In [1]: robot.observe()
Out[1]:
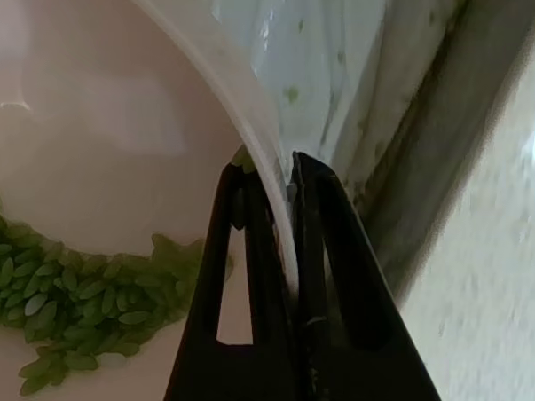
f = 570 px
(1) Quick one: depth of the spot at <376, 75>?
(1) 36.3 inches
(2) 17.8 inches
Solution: 2
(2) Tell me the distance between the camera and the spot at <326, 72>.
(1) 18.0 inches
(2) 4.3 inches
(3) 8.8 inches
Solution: 1
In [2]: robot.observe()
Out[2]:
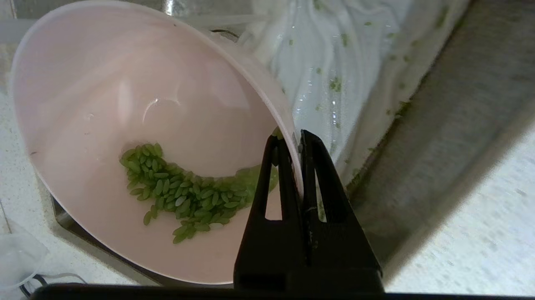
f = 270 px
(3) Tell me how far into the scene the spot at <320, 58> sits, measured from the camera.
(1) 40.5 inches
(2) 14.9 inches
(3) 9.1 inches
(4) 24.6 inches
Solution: 2
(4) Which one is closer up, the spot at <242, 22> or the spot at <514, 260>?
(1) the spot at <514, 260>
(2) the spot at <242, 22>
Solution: 1
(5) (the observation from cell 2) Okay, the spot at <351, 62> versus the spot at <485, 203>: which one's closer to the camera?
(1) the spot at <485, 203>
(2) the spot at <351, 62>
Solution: 1
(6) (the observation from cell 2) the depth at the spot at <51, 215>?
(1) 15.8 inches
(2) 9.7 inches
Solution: 1
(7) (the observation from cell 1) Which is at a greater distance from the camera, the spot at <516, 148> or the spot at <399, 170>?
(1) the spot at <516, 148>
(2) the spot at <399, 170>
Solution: 2
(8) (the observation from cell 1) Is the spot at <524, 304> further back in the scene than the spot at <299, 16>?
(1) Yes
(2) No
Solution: 2
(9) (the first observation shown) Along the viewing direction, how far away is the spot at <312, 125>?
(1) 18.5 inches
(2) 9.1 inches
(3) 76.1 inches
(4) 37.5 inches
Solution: 1
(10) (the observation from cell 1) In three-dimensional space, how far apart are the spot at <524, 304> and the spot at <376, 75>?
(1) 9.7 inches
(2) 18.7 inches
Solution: 1
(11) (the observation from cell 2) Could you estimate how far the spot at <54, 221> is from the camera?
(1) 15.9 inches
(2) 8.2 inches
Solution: 1
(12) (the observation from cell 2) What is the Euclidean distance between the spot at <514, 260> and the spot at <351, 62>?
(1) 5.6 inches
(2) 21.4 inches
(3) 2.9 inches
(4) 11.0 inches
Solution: 4
